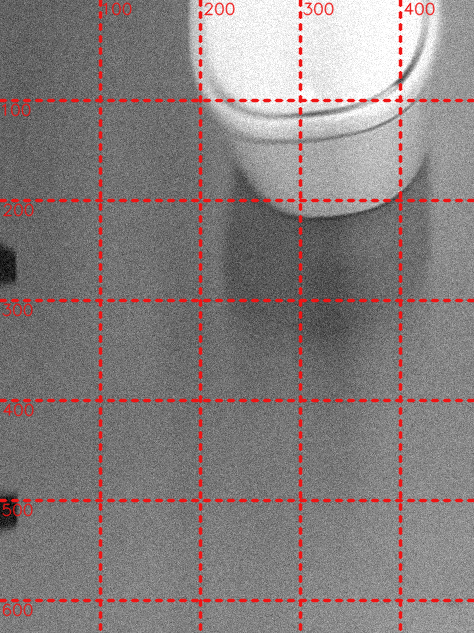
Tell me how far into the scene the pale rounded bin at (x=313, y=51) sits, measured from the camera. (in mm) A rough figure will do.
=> 406 mm.
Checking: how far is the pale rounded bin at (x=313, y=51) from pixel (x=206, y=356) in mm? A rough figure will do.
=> 209 mm.
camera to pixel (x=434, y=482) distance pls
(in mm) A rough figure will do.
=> 465 mm.
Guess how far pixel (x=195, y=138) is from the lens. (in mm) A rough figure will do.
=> 571 mm.
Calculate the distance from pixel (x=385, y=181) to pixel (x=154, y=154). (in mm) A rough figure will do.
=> 185 mm.
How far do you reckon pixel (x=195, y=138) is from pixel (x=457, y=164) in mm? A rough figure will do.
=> 187 mm.
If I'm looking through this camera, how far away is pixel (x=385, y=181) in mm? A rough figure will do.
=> 476 mm.
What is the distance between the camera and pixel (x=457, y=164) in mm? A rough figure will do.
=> 517 mm.
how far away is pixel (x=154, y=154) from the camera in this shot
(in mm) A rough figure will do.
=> 576 mm.
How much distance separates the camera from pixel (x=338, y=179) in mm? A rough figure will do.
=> 457 mm.
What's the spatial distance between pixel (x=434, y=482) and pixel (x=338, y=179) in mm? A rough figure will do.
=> 196 mm.
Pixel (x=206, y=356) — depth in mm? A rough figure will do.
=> 525 mm.
